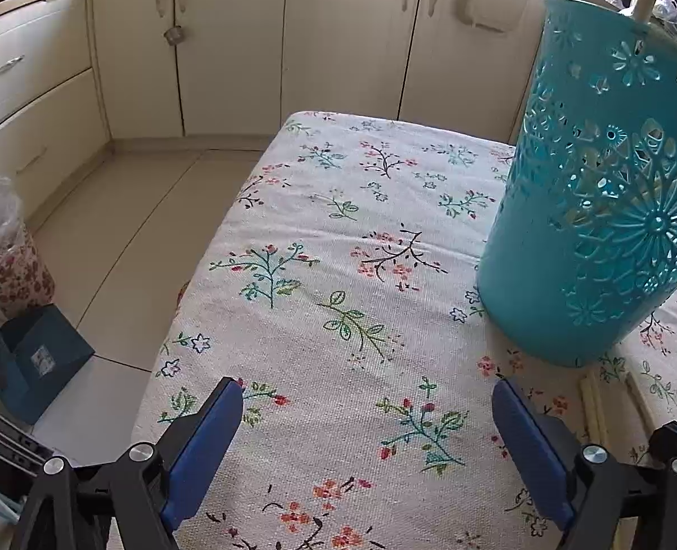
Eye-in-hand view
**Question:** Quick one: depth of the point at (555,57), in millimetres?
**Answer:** Roughly 91 mm.

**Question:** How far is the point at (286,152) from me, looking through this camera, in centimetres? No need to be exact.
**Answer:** I'd estimate 28 cm.

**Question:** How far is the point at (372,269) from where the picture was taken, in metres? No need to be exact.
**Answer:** I'd say 0.19 m.

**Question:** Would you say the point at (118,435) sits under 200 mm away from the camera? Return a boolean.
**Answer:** False

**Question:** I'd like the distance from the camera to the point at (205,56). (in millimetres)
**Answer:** Approximately 890 mm.

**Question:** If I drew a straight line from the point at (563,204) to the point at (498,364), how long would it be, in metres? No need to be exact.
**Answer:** 0.08 m

